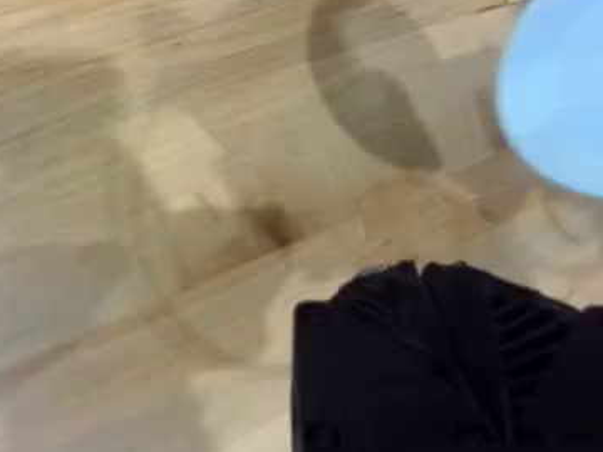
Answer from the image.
Which of these is closer to the viewer: pixel (402, 123) or pixel (138, 71)? Return JSON. Answer: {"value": "pixel (138, 71)"}
How far is pixel (5, 66) from where the picture was taken? Report lengths in mm. Return JSON. Answer: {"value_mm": 260}
In this image, which is closer: pixel (438, 118) or pixel (56, 389)? Return JSON. Answer: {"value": "pixel (56, 389)"}
Camera-to-pixel (523, 243) range? Report lengths in mm. Return JSON. Answer: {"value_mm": 425}
Tell me how far into the scene pixel (298, 51) sits, measured from the camera. Report lengths in mm. Return JSON. Answer: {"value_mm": 328}
If I drew a straight line from pixel (5, 66) to pixel (438, 118), how long would it be? Report lengths in mm. Return JSON. Answer: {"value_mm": 242}
What is the direct line distance between pixel (138, 71) and pixel (523, 243)? Report lengths in mm. Return JSON. Answer: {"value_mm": 281}
Tell me how far it is between pixel (298, 51) and pixel (56, 389). Report lengths in mm. Return JSON. Answer: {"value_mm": 211}
